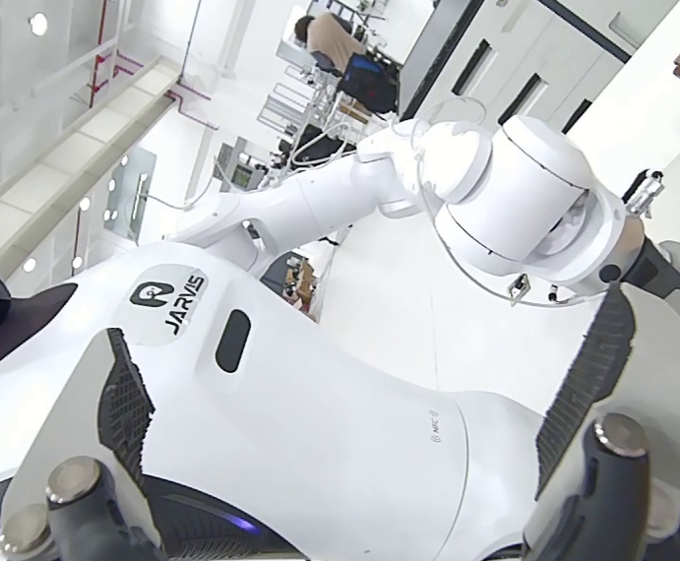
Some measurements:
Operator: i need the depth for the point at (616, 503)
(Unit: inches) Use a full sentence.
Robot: The range from the camera to the point at (616, 503) is 2.5 inches.
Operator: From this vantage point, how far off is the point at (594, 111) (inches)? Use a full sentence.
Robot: Measured from the camera, the point at (594, 111) is 30.9 inches away.
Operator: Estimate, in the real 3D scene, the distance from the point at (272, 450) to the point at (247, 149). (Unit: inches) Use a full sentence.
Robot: A straight line from the point at (272, 450) to the point at (247, 149) would be 197.9 inches long.
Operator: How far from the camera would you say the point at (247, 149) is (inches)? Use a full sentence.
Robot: The point at (247, 149) sits 200.4 inches from the camera.
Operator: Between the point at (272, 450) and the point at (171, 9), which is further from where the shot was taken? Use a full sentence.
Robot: Out of the point at (171, 9) and the point at (272, 450), the one further from the camera is the point at (171, 9).
